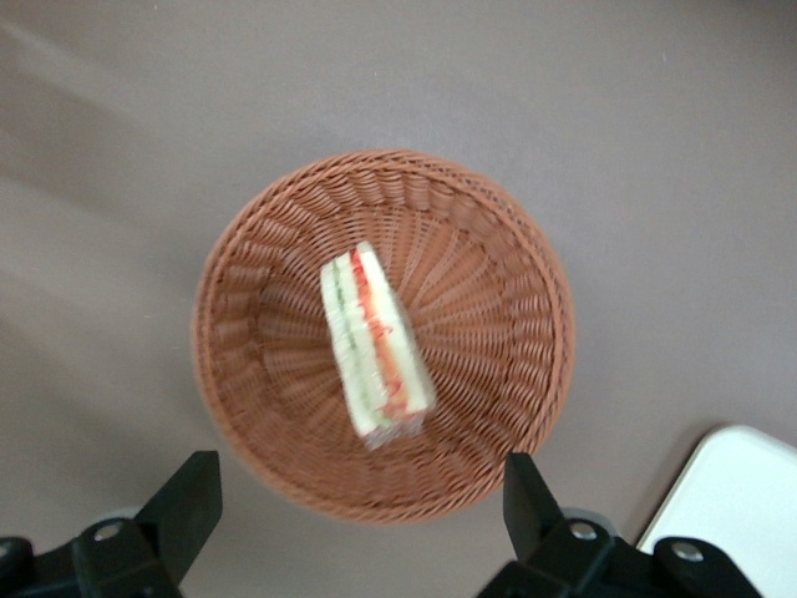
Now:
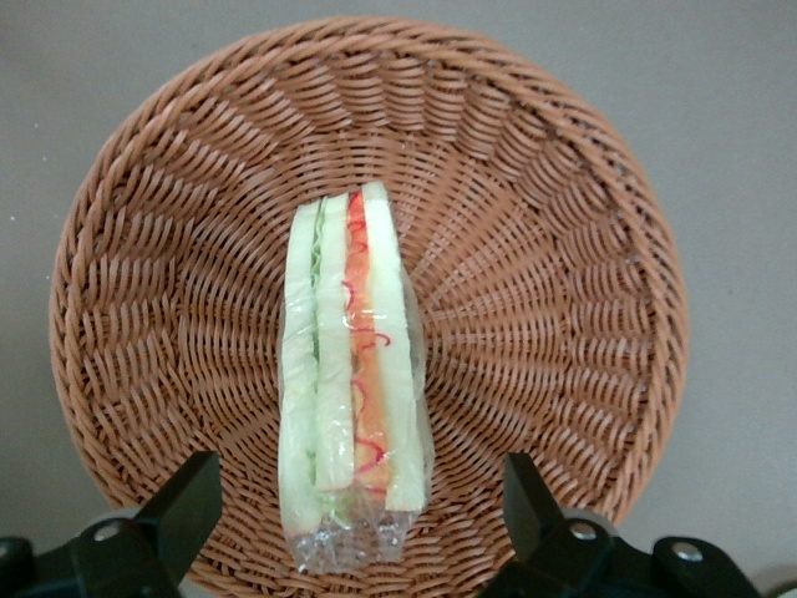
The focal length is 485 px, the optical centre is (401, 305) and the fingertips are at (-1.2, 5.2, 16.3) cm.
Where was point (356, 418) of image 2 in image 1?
[383, 372]
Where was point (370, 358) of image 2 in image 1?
[383, 340]
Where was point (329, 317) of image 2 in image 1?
[355, 325]
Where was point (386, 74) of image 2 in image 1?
[354, 180]
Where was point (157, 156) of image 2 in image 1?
[236, 259]
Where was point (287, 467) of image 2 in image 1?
[352, 405]
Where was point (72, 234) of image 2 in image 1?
[199, 315]
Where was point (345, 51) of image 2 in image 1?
[329, 176]
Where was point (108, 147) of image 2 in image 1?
[210, 261]
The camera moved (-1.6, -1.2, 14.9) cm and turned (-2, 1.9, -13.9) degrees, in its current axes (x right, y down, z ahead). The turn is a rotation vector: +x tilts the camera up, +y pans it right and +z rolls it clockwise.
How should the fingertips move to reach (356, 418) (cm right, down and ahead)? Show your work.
In image 1: (383, 372)
Lens distortion: small
Corrected for the turn = (383, 372) rotated by (2, -1.9, 13.9) degrees = (354, 347)
Parallax in y = 347 - 418 = -71 px
Pixels from centre = 347 - 305 = 42 px
Depth = (focal length * move down - pixels from centre * move ahead) / parallax = (485 * (-1.2) - 42 * 14.9) / (-71) = (-582 - 625.8) / (-71) = -1207.8 / (-71) = 17.0 cm
Right of the camera = (x - centre x) * depth / focal length = (356 - 401) * 17.0 / 485 = -1.6 cm
Down from the camera = (y - centre y) * depth / focal length = (418 - 305) * 17.0 / 485 = 4.0 cm
Offset = (right, down, depth) - fingertips = (-1.6, 4.0, 17.0) - (-1.2, 5.2, 16.3) = (-0.4, -1.2, 0.7) cm
Between the fingers? maybe
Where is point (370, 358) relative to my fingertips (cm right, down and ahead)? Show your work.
In image 1: (383, 340)
Lens distortion: small
Corrected for the turn = (383, 340) rotated by (2, -1.9, 13.9) degrees = (361, 316)
Parallax in y = 316 - 358 = -42 px
Pixels from centre = 316 - 305 = 11 px
Depth = (focal length * move down - pixels from centre * move ahead) / parallax = (485 * (-1.2) - 11 * 14.9) / (-42) = (-582 - 163.9) / (-42) = -745.9 / (-42) = 17.8 cm
Right of the camera = (x - centre x) * depth / focal length = (370 - 401) * 17.8 / 485 = -1.1 cm
Down from the camera = (y - centre y) * depth / focal length = (358 - 305) * 17.8 / 485 = 1.9 cm
Offset = (right, down, depth) - fingertips = (-1.1, 1.9, 17.8) - (-1.2, 5.2, 16.3) = (0.1, -3.3, 1.5) cm
Between the fingers? no
